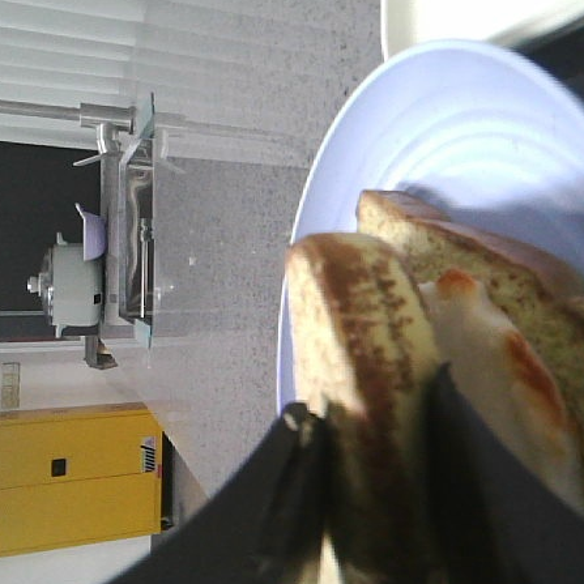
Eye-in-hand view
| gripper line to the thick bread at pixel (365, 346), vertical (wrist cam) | up by 2.3 cm |
